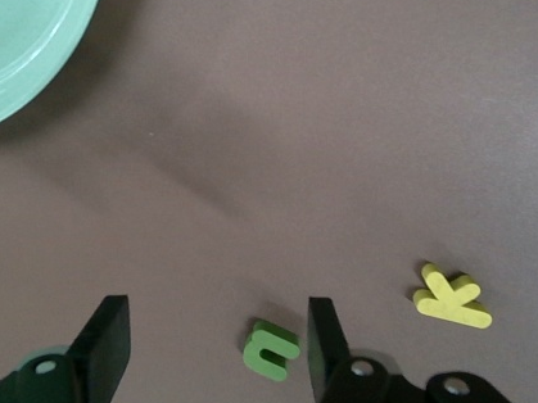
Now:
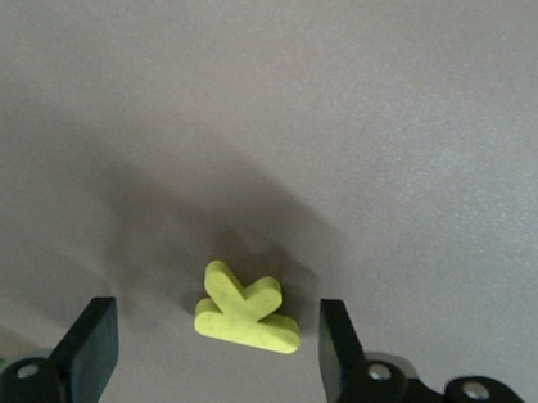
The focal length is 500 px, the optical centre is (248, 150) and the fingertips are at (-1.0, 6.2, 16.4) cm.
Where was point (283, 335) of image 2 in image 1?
[478, 315]
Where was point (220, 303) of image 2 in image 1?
[436, 293]
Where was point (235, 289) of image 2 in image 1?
[447, 283]
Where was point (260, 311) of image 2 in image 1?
[464, 298]
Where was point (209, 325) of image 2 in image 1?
[427, 307]
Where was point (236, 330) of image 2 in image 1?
[446, 311]
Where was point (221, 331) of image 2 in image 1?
[435, 312]
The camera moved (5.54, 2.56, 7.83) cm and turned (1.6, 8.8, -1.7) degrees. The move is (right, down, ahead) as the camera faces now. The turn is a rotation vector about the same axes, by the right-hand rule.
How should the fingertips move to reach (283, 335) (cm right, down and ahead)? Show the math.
In image 1: (478, 315)
Lens distortion: small
Without the rotation = (478, 315) rotated by (-1.6, -8.8, 1.7) degrees = (387, 326)
Parallax in x = 387 - 283 = 104 px
Pixels from centre = 387 - 248 = 139 px
Depth = (focal length × move right - pixels from centre × move ahead) / parallax = (500 × 5.54 - 139 × 7.83) / 104 = (2770 - 1088.37) / 104 = 1681.63 / 104 = 16.2 cm
Right of the camera = (x - centre x) × depth / focal length = (283 - 248) × 16.2 / 500 = 1.1 cm
Down from the camera = (y - centre y) × depth / focal length = (335 - 150) × 16.2 / 500 = 6.0 cm
From the fingertips = (right, down, depth) - fingertips = (1.1, 6.0, 16.2) - (-1.0, 6.2, 16.4) = (2.1, -0.2, -0.2) cm
If I closed now, would that point be between the fingertips? maybe
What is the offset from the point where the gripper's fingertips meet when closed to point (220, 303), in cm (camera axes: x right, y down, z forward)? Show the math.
In image 1: (436, 293)
Lens distortion: small
Without the rotation = (436, 293) rotated by (-1.6, -8.8, 1.7) degrees = (349, 306)
Parallax in x = 349 - 220 = 129 px
Pixels from centre = 349 - 248 = 101 px
Depth = (focal length × move right - pixels from centre × move ahead) / parallax = (500 × 5.54 - 101 × 7.83) / 129 = (2770 - 790.83) / 129 = 1979.17 / 129 = 15.3 cm
Right of the camera = (x - centre x) × depth / focal length = (220 - 248) × 15.3 / 500 = -0.9 cm
Down from the camera = (y - centre y) × depth / focal length = (303 - 150) × 15.3 / 500 = 4.7 cm
From the fingertips = (right, down, depth) - fingertips = (-0.9, 4.7, 15.3) - (-1.0, 6.2, 16.4) = (0.1, -1.5, -1.1) cm
If I closed now, would that point be between the fingertips? maybe
